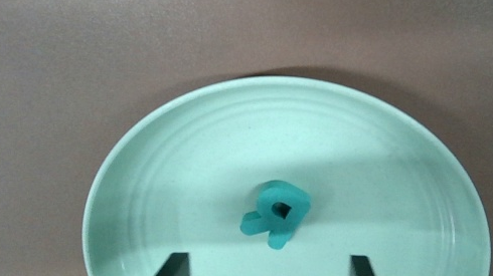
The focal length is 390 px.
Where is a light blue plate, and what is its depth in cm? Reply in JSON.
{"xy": [394, 200], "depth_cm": 19.8}
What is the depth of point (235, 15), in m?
0.176
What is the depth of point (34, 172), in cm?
21.2
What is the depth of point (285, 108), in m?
0.181
